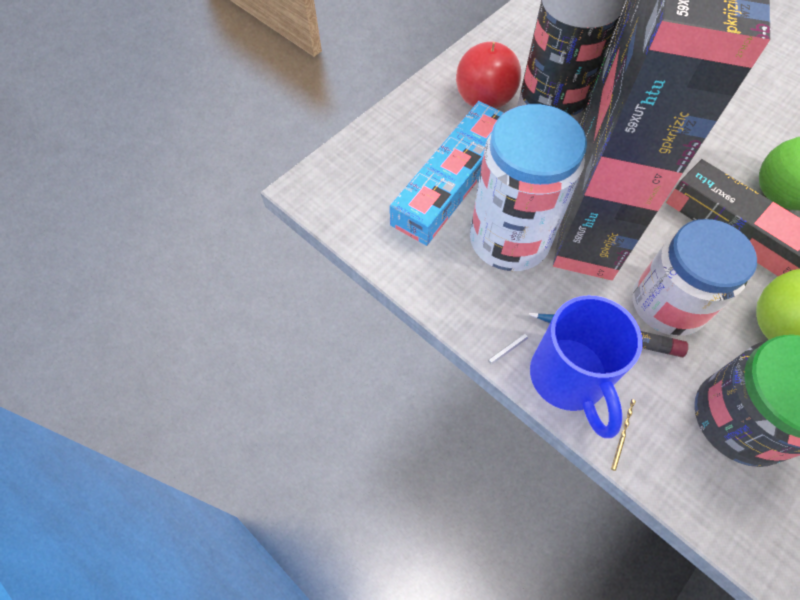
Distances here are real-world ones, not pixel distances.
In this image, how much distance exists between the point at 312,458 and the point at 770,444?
109.2 centimetres

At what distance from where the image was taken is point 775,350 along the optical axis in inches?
16.73

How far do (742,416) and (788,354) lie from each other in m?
0.057

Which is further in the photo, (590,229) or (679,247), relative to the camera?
(590,229)

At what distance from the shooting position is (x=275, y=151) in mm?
1817

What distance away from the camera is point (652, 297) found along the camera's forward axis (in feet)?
1.668

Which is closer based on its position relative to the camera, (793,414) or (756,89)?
(793,414)

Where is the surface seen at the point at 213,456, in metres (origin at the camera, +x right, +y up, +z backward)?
(-0.453, -0.380, -1.365)

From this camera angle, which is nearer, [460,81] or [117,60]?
[460,81]

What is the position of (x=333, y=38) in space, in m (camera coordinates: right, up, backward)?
(-0.245, 0.962, -2.069)

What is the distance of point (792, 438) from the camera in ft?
1.347

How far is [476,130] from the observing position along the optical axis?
61.1 centimetres

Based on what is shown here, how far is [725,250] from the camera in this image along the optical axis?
1.524ft

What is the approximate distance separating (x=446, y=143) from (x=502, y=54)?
0.400 ft

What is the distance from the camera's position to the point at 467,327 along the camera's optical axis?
541mm

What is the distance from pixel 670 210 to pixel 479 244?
0.220 metres

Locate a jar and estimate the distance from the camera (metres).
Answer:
[526, 185], 0.453 metres

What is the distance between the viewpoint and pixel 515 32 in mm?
739
